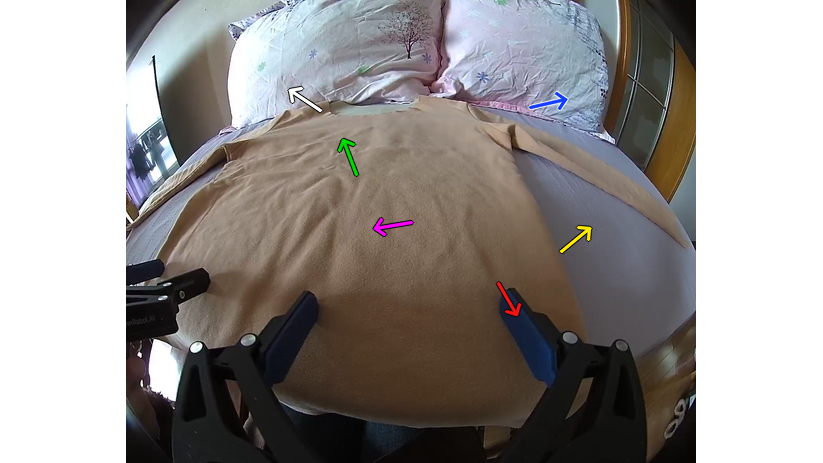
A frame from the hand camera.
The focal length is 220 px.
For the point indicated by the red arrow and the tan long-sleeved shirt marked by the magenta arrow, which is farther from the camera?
When the point indicated by the red arrow and the tan long-sleeved shirt marked by the magenta arrow are compared by camera distance, the farther is the tan long-sleeved shirt marked by the magenta arrow.

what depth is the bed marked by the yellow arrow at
The range from the camera to the bed marked by the yellow arrow is 160 millimeters.

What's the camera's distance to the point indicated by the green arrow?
From the viewpoint of this photo, the point indicated by the green arrow is 262 millimeters away.

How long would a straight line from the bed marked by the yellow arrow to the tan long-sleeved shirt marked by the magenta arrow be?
The estimated distance from the tan long-sleeved shirt marked by the magenta arrow to the bed marked by the yellow arrow is 199 millimeters.

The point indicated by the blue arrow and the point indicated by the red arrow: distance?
The vector from the point indicated by the blue arrow to the point indicated by the red arrow has a length of 510 millimeters.

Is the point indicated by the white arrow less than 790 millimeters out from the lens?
yes

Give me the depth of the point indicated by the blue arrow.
Relative to the camera, the point indicated by the blue arrow sits at a depth of 327 millimeters.

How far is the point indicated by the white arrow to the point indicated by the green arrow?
The actual distance between the point indicated by the white arrow and the point indicated by the green arrow is close to 254 millimeters.

